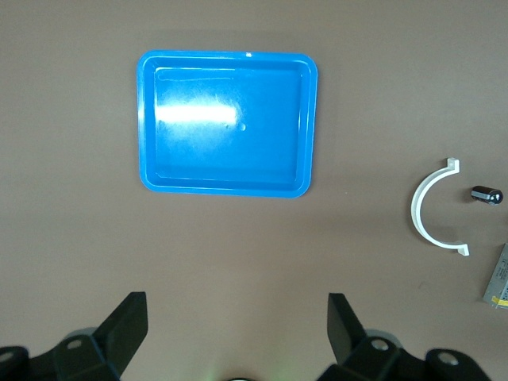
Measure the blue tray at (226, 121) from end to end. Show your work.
True size ≈ 33.1 cm
Edges: (138, 121), (313, 126)
Size in the image = √((313 - 138)² + (126 - 121)²) = 175 px
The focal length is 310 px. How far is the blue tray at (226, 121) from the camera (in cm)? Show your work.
Depth = focal length × true size / size in the image = 310 × 33.1 / 175 = 58.6 cm
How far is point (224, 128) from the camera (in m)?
0.60
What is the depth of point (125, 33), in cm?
57.9
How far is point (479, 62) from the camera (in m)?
0.56
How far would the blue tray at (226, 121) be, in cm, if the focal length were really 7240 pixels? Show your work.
Depth = focal length × true size / size in the image = 7240 × 33.1 / 175 = 1369.4 cm
